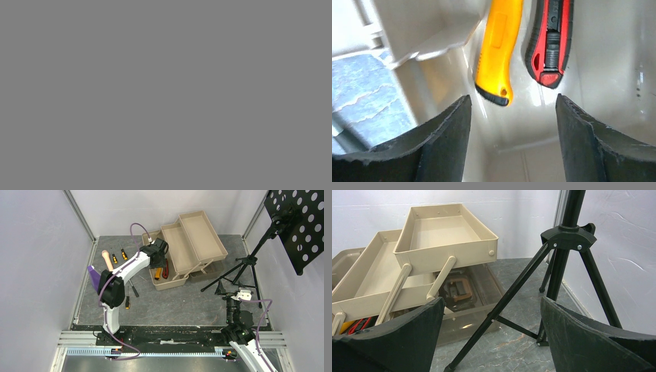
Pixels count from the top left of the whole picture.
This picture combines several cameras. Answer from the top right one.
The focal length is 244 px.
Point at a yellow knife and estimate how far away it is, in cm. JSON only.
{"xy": [500, 37], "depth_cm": 21.1}
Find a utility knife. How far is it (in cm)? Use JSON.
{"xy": [553, 9], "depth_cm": 21.2}
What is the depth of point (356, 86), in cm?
24.0
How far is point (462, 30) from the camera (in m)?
0.180
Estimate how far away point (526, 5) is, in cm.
22.4
